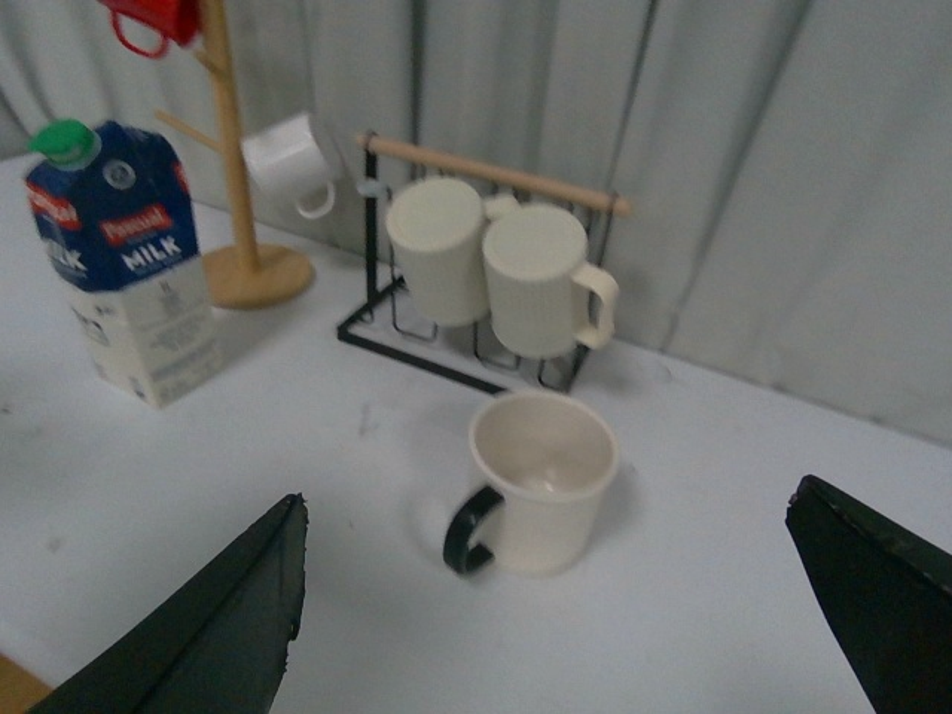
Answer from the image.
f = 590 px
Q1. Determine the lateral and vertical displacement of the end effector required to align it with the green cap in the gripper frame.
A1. 25.6 centimeters to the left and 0.8 centimeters up, then it's aligned.

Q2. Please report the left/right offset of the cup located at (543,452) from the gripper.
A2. 3.9 centimeters to the right or so.

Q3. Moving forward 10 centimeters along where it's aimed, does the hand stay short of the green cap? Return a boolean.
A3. True

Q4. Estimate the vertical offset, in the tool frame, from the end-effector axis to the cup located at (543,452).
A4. The up/down move of the end effector in its own frame that lines it up with the cup located at (543,452) is 20.1 centimeters down.

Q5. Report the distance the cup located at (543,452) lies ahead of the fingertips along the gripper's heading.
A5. 26.4 centimeters in the pointing direction.

